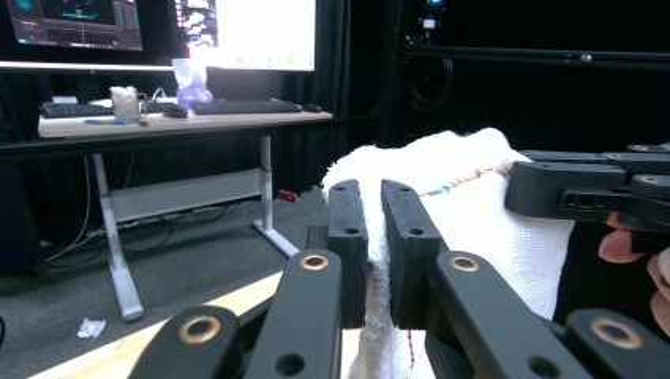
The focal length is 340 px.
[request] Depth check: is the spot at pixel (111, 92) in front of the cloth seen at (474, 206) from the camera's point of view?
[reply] no
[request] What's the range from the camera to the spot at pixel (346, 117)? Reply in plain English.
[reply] It's about 4.6 feet away.
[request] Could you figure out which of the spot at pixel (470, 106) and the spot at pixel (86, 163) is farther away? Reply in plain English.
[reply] Farther: the spot at pixel (86, 163)
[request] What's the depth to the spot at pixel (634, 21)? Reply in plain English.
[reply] About 3.0 feet from the camera.
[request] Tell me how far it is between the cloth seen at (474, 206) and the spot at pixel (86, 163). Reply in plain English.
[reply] Roughly 6.3 feet.
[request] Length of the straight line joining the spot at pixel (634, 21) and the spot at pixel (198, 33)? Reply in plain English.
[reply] Best guess: 4.8 feet.
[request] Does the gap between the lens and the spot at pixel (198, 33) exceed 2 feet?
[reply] yes
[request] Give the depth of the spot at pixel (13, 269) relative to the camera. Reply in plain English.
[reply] 4.2 feet or so.
